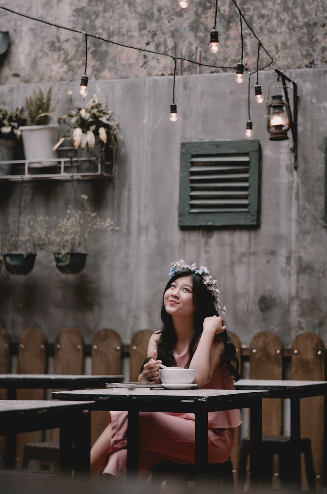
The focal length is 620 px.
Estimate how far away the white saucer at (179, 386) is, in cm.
285.9
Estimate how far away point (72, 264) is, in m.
5.363
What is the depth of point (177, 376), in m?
2.908
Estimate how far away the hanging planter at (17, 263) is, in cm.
544.5
